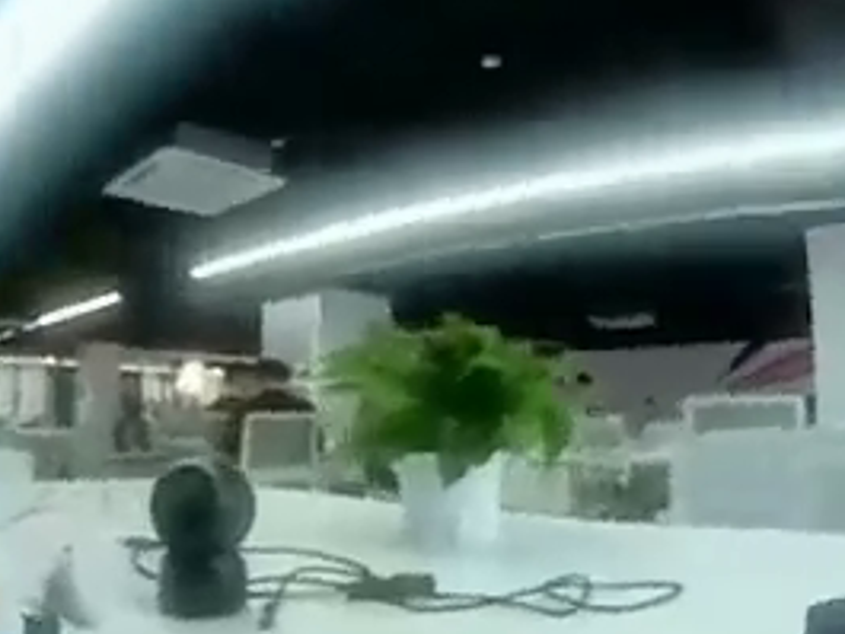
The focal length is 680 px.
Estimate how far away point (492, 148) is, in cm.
349.1
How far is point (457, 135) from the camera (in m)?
3.40
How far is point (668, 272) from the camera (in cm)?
470.9
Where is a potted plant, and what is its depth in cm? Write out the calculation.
Pixel: (454, 399)
Edges: (383, 469), (543, 354)
Apparent size = sqrt((543 - 383)^2 + (469 - 354)^2) = 197 px
Actual size ≈ 26.0 cm
Distance = focal length * actual size / apparent size = 680 * 26.0 / 197 = 89.7 cm
